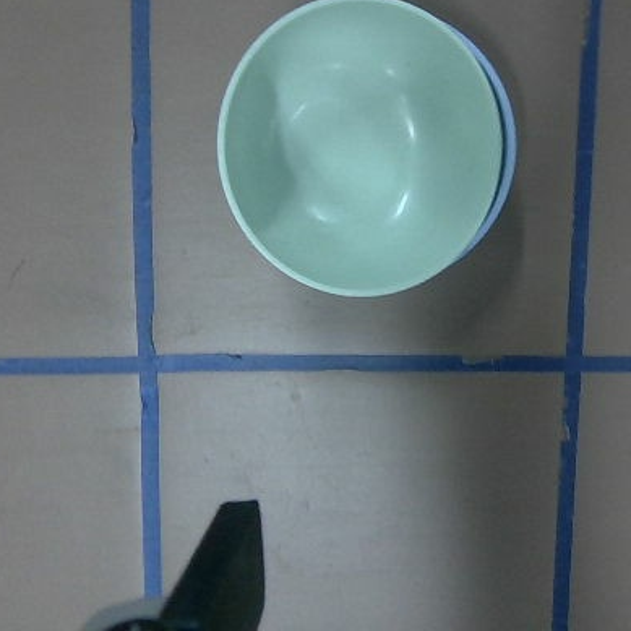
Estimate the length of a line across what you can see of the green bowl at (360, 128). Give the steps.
Physical span ≈ 13.5 cm
Edge pixels: (218, 144), (502, 144)
Apparent span = 502 - 218 = 284 px
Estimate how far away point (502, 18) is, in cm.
40.9
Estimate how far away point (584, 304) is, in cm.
43.1
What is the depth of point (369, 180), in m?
0.406
